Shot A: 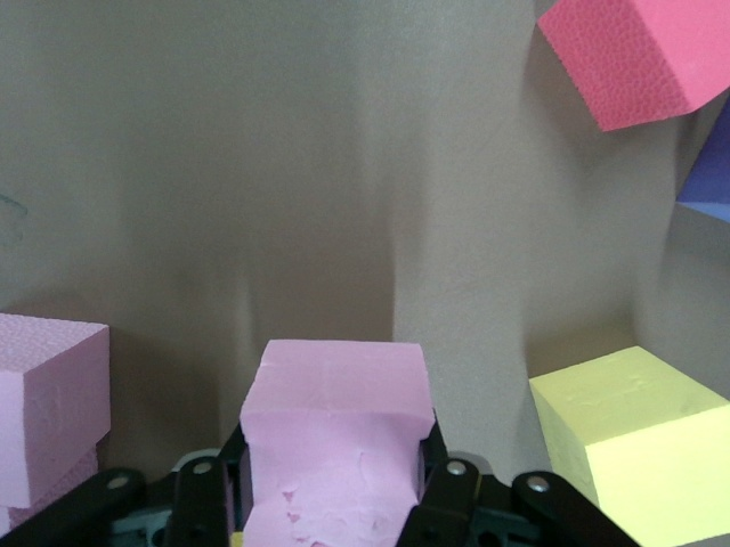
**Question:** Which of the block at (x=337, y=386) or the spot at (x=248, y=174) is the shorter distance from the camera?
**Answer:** The nearer one is the block at (x=337, y=386).

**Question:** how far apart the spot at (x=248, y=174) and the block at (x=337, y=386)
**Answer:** approx 120 mm

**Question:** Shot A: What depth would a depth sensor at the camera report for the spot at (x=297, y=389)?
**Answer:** 139 mm, roughly.

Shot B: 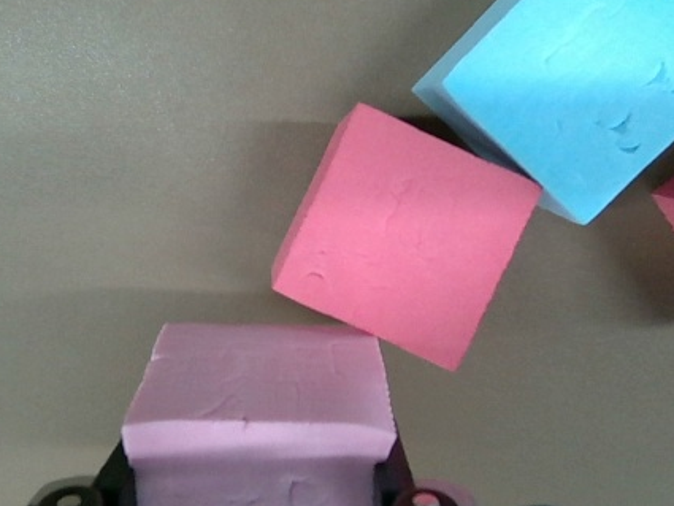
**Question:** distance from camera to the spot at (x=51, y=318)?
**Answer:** 248 mm.

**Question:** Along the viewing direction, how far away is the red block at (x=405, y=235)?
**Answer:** 182 mm or so.

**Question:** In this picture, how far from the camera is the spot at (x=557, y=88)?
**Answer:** It's about 173 mm away.

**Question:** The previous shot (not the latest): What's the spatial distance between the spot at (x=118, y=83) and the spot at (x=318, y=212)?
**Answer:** Just about 110 mm.

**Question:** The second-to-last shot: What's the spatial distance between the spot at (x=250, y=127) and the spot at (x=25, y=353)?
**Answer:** That's roughly 140 mm.

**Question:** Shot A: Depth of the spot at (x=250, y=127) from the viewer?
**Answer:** About 208 mm from the camera.

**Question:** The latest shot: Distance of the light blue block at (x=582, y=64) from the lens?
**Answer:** It's about 172 mm away.

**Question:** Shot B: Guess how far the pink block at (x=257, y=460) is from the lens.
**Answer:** Somewhere near 129 mm.

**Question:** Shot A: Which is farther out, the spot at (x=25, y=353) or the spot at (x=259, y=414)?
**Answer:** The spot at (x=25, y=353).

